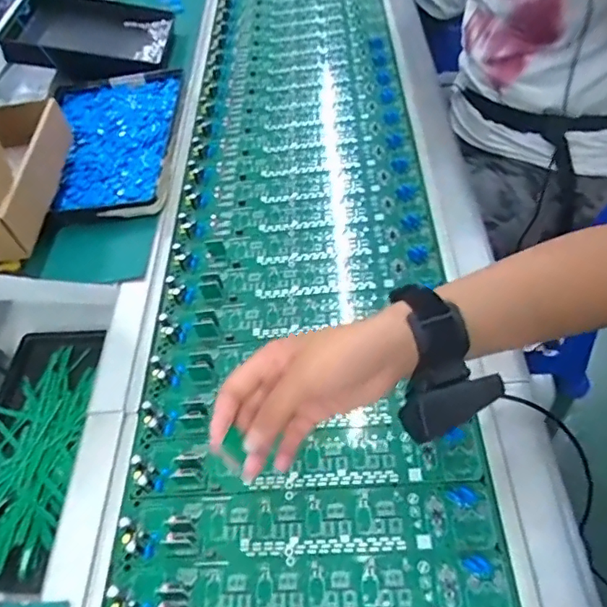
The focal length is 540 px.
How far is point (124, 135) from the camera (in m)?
0.709
